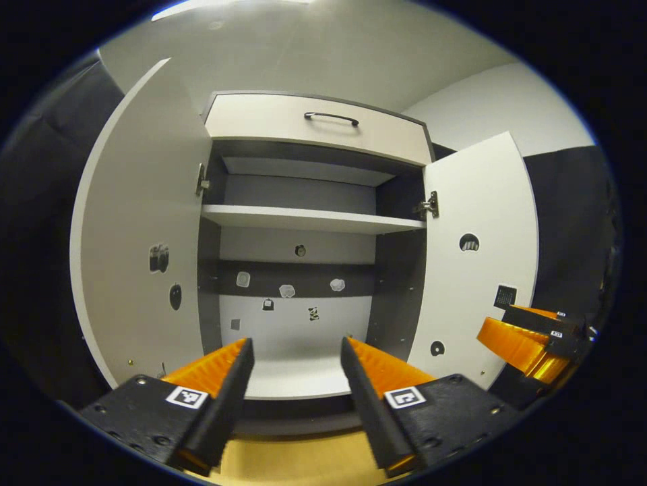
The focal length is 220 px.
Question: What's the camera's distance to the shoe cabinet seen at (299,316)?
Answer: That's 0.638 m.

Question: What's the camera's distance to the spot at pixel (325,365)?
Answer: That's 0.531 m.

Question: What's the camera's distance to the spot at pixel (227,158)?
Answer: That's 0.454 m.

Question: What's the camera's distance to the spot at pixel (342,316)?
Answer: That's 0.670 m.

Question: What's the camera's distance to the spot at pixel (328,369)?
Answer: That's 0.504 m.

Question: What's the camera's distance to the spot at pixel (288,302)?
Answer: That's 0.631 m.

